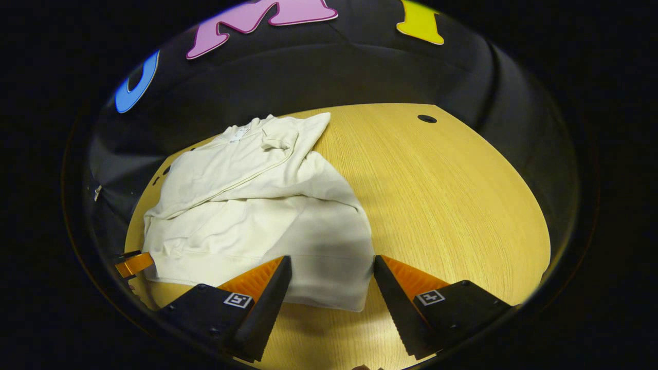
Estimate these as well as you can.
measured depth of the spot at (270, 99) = 0.38 m
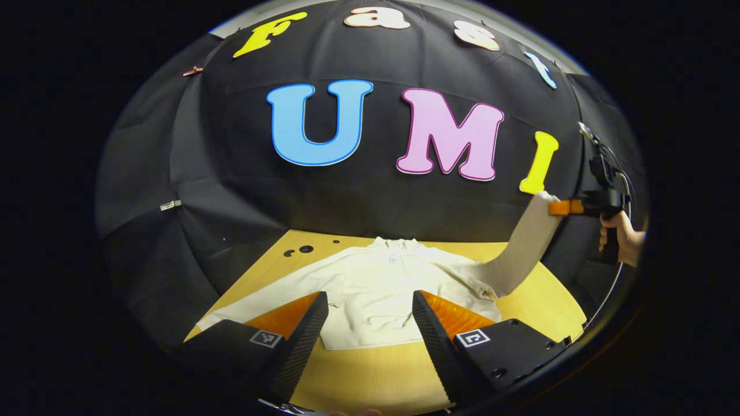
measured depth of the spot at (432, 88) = 0.41 m
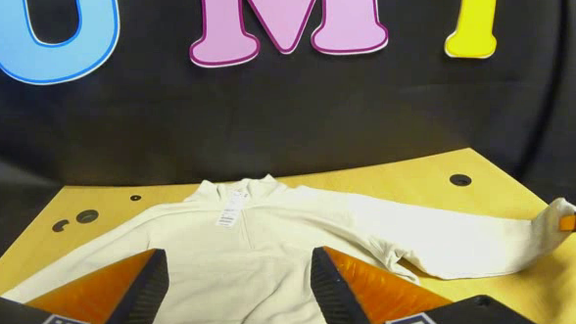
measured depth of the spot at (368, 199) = 0.61 m
